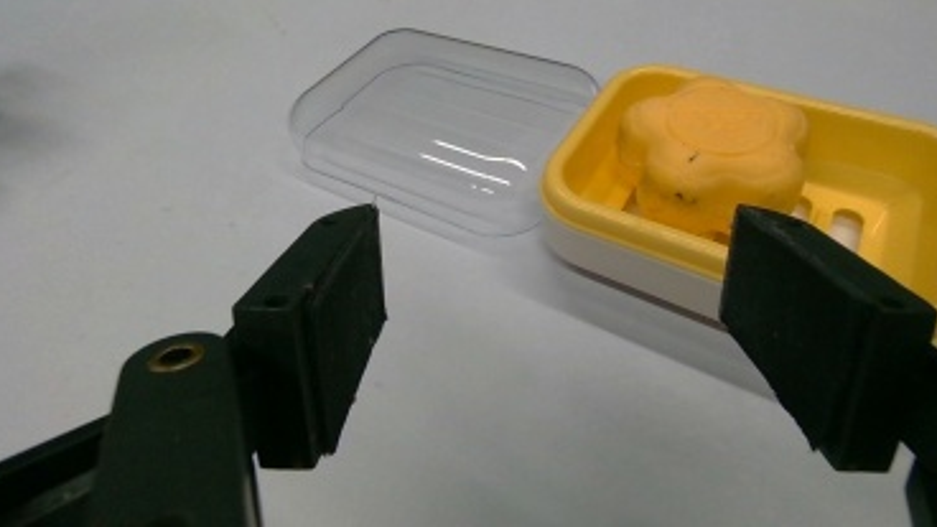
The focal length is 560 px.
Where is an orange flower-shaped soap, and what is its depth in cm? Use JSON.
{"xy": [711, 138], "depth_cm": 17.9}
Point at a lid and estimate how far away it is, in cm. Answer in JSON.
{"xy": [434, 123], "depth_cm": 27.3}
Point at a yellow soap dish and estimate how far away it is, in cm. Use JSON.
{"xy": [894, 189], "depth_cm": 20.0}
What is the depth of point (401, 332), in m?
0.19
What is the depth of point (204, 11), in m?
0.38
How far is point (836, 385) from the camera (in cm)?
7.2
